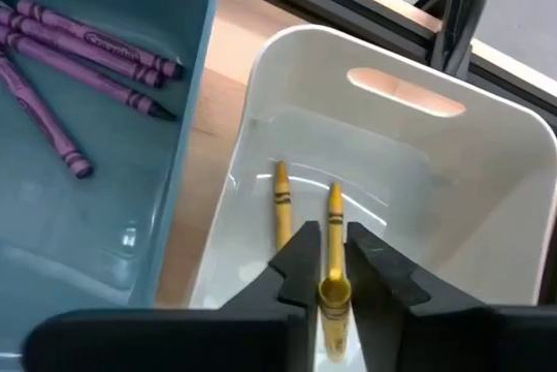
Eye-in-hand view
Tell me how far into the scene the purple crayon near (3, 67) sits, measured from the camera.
Around 6 inches.
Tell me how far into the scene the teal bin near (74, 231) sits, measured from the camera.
Around 7 inches.
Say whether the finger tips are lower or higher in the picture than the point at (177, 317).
The finger tips are higher in the picture.
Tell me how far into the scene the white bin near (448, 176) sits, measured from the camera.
Around 8 inches.
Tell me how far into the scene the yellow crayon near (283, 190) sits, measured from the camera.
Around 7 inches.
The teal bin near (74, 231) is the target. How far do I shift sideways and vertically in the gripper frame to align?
5 inches to the left, 1 inch down.
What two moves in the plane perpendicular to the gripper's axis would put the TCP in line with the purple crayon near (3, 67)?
6 inches to the left, 2 inches up.
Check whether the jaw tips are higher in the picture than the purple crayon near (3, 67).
No.
